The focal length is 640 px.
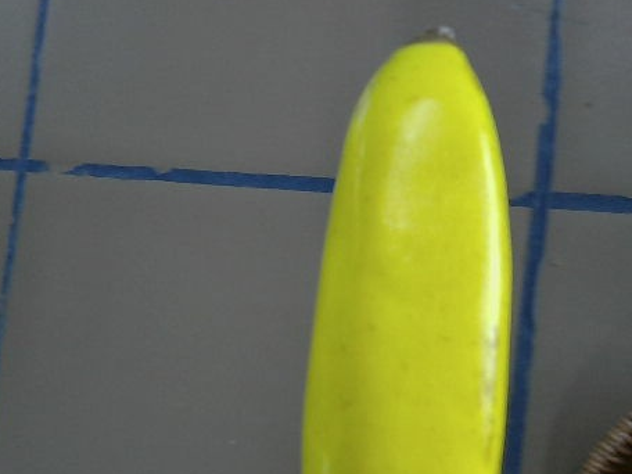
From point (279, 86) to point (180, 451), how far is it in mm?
265

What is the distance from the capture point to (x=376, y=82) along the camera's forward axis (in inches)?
5.63

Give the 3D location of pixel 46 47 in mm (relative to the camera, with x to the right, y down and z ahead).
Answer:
(-219, -154, 532)

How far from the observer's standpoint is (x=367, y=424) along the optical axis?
0.120 m

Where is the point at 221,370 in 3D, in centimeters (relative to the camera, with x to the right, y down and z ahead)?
(-6.6, 9.3, 44.2)

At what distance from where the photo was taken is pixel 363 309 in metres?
0.124

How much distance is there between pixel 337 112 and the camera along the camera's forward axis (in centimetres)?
43.6

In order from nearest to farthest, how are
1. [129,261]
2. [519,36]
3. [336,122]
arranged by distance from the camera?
[519,36], [336,122], [129,261]

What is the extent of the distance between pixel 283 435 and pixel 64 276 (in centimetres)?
21.5

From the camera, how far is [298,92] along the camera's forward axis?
0.448 meters

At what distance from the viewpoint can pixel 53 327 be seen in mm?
496

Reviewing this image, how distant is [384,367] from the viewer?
12.0 cm

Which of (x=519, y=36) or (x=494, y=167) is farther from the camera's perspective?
(x=519, y=36)

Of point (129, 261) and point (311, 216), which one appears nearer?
point (311, 216)

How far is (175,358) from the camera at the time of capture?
456 mm

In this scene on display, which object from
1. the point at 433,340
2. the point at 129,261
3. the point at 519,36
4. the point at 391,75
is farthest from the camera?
the point at 129,261

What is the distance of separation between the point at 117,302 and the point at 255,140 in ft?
0.524

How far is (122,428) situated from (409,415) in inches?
15.56

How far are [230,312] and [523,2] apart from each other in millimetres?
276

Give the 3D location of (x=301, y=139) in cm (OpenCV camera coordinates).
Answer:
(-1.0, -6.7, 44.3)

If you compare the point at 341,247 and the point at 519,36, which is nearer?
the point at 341,247

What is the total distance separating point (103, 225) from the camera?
1.611 feet

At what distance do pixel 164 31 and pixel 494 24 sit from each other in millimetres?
243
